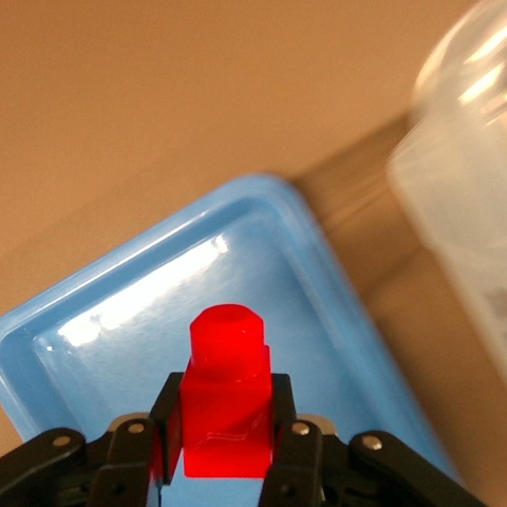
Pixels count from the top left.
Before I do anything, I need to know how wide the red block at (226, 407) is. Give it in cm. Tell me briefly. The red block at (226, 407) has a width of 3.1 cm.
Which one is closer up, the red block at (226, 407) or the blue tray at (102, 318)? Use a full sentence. The red block at (226, 407) and the blue tray at (102, 318) differ in depth, and the closer of them is the red block.
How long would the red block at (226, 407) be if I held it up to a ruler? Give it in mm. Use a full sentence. Taking its longest dimension, the red block at (226, 407) measures about 59 mm.
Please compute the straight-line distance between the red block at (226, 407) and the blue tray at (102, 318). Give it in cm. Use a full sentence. The blue tray at (102, 318) lies at a distance from the red block at (226, 407) of about 21.9 cm.
